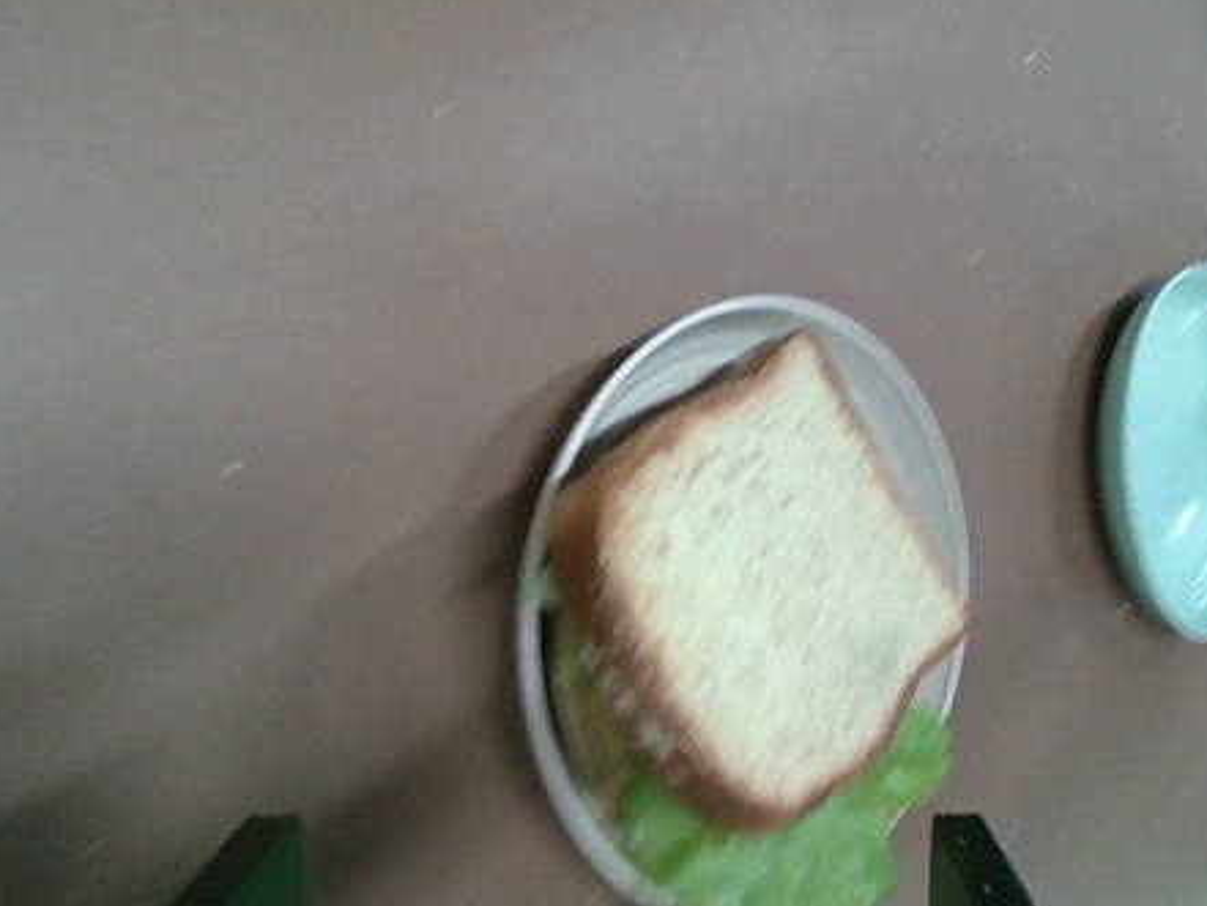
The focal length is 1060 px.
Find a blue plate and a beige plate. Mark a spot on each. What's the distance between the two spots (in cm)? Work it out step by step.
Blue plate: pixel (1191, 409), depth ~ 60.0 cm
Beige plate: pixel (712, 335), depth ~ 35.3 cm
Gap across the image ~ 27.9 cm
Depth gap = 60.0 - 35.3 = 24.7 cm
Distance = sqrt(gap across the image**2 + depth gap**2) = sqrt(27.9**2 + 24.7**2) = 37.3 cm
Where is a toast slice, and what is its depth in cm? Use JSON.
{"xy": [762, 595], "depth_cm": 29.9}
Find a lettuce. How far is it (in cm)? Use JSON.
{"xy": [773, 901], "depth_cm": 31.2}
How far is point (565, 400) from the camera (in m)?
0.328
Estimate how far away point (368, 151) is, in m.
0.287
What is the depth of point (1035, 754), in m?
0.494
